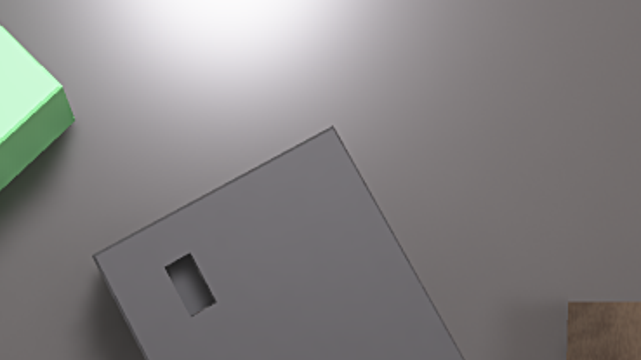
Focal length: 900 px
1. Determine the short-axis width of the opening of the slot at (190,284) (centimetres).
0.5 centimeters.
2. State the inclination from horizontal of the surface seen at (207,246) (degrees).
0 deg.
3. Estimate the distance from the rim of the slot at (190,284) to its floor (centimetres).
0.6 centimeters.
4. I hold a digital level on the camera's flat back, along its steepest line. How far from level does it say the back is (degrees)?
13 deg.
